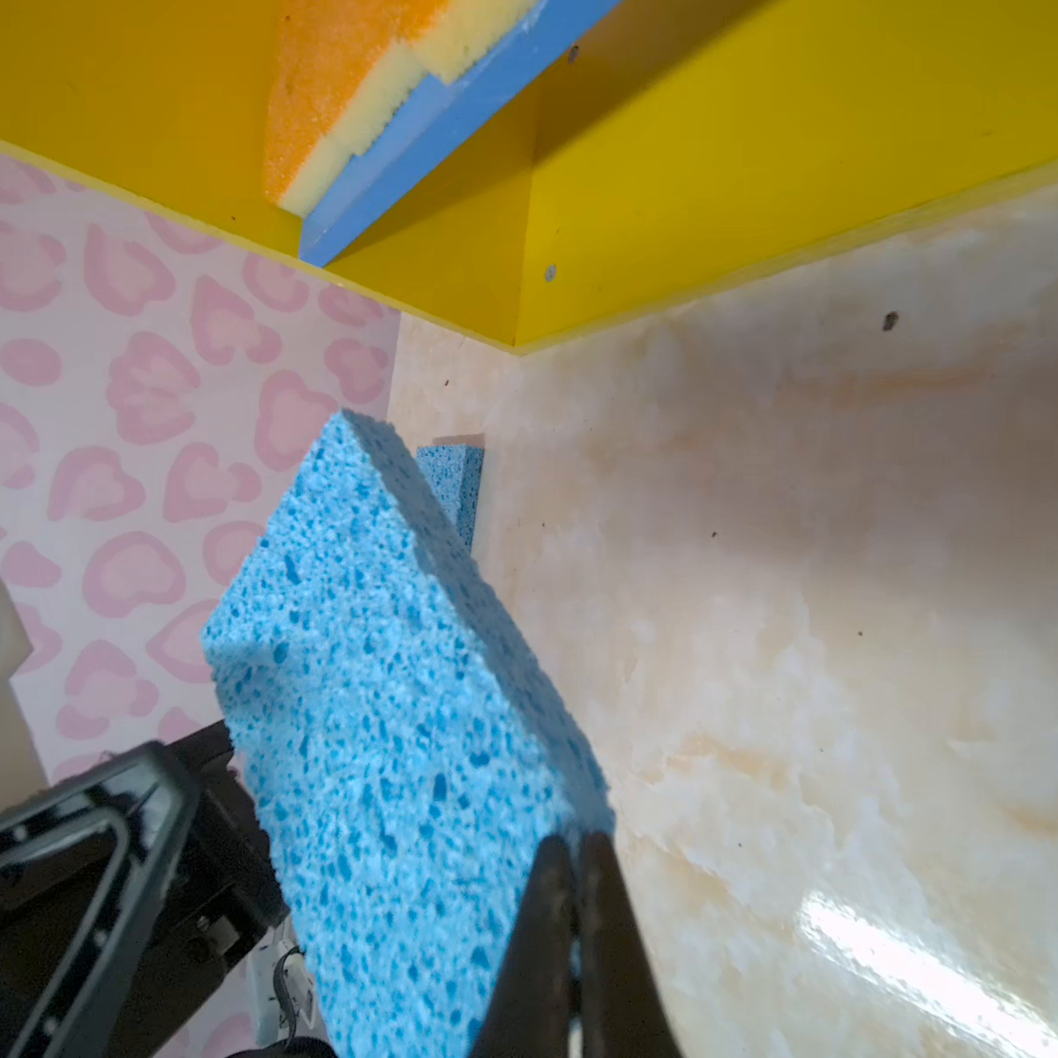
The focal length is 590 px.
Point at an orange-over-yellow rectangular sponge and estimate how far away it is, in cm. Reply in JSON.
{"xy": [354, 49], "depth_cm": 19.0}
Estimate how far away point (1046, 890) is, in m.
0.165
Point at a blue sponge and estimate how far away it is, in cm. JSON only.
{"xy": [413, 747], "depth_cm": 11.0}
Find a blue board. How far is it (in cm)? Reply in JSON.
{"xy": [443, 115], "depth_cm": 18.2}
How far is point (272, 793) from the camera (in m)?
0.132
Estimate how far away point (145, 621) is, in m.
0.520
